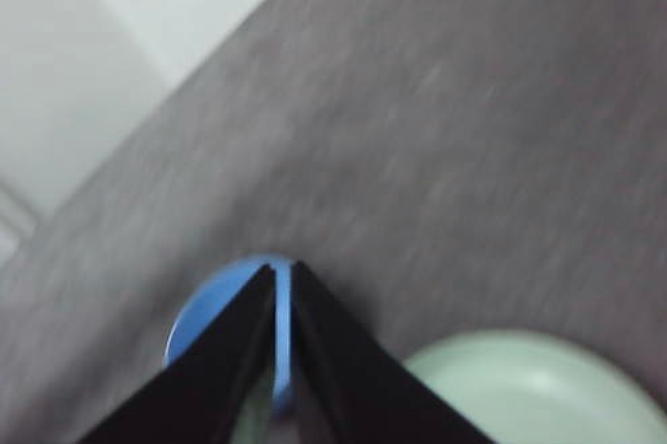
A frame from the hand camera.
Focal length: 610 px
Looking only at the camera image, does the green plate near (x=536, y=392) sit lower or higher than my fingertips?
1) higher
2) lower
2

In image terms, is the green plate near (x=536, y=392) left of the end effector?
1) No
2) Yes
1

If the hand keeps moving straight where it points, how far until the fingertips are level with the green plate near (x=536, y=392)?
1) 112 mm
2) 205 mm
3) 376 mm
2

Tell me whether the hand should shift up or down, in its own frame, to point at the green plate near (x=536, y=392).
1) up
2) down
2

